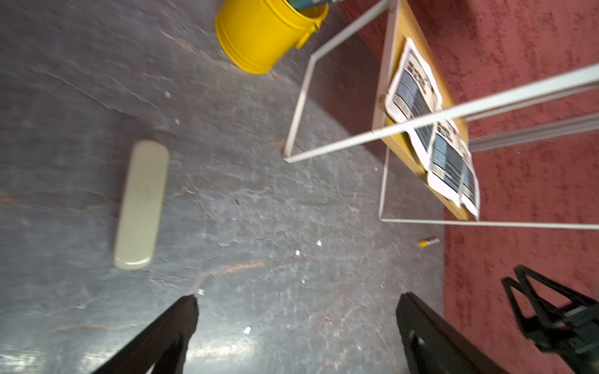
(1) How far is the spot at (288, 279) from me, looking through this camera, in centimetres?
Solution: 31.3 centimetres
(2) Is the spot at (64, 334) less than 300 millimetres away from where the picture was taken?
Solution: yes
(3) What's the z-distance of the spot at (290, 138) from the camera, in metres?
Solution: 0.339 metres
